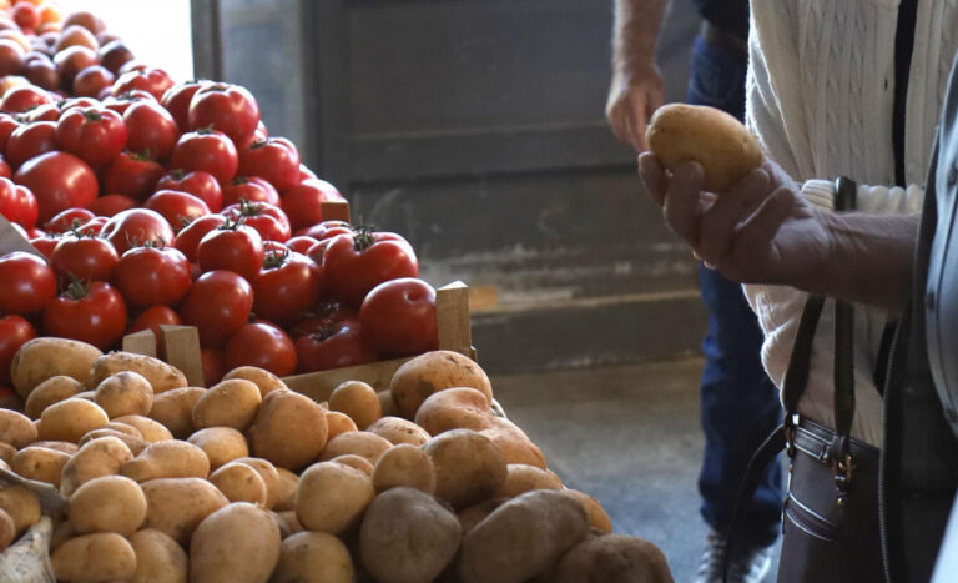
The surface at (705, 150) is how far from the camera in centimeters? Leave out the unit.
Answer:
136
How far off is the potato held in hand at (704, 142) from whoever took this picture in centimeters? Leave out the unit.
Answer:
136
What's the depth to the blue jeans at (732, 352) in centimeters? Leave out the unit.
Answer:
255
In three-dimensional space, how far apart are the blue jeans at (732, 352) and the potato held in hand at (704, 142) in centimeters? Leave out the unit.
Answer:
122
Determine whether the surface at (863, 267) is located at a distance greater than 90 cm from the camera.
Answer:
Yes.
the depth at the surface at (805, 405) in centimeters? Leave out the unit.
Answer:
154
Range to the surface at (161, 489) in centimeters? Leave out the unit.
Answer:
135
